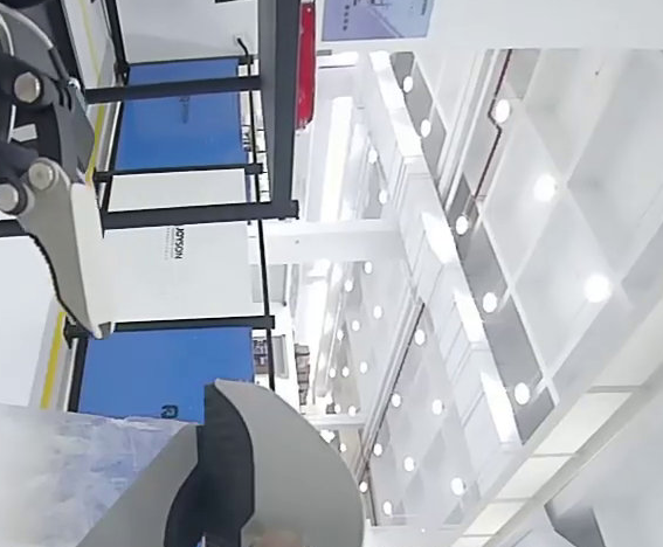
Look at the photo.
Tell me: pixel (75, 180) or pixel (128, 540), which is nearer the camera?
(A) pixel (128, 540) (B) pixel (75, 180)

A

Tell me how far into the scene pixel (9, 40) sits, measured from the camera.
(A) 7.4 inches (B) 4.4 inches

A

Tell me if pixel (28, 91) is farther away than pixel (264, 465).
(A) Yes (B) No

A

What distance is pixel (42, 240) from the camera at?
(A) 2.6 inches (B) 10.8 inches (C) 4.2 inches (D) 6.7 inches

D

Measure the straight-line distance from pixel (128, 540) to pixel (28, 91).
(A) 3.2 inches (B) 1.8 inches (C) 10.2 inches (D) 5.7 inches

D

what is distance of pixel (494, 30) to the camera
(A) 275.1 inches (B) 141.5 inches (C) 1040.5 inches (D) 535.0 inches

B

